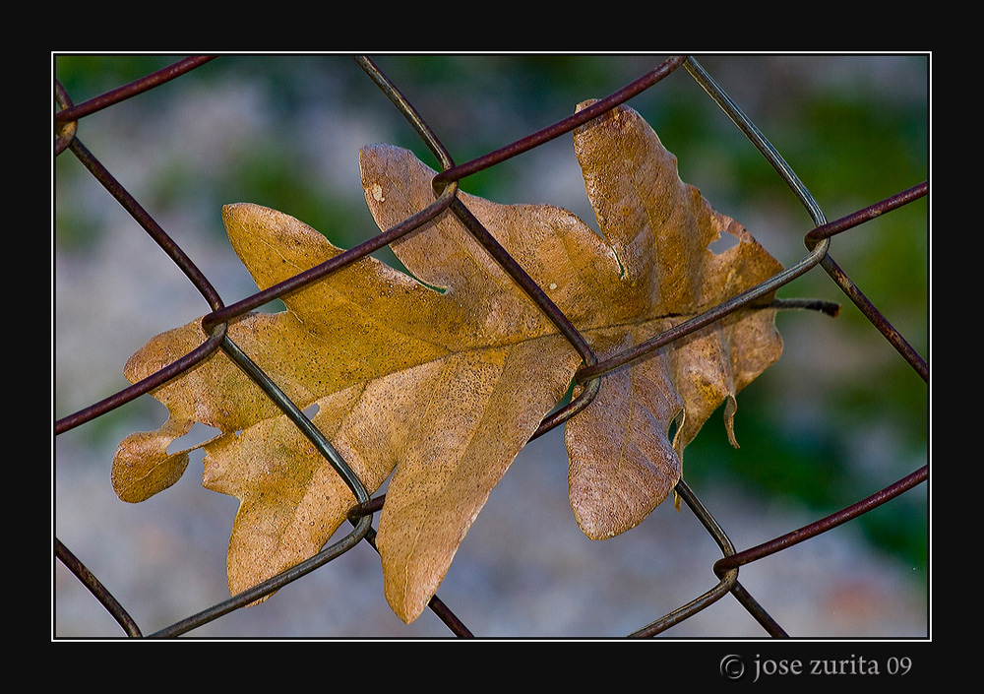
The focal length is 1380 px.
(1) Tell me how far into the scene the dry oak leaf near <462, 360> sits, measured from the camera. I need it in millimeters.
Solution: Its depth is about 213mm.
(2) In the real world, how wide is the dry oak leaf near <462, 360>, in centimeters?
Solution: About 6.7cm.
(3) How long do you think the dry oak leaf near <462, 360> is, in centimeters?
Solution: I'd say 10.5cm.
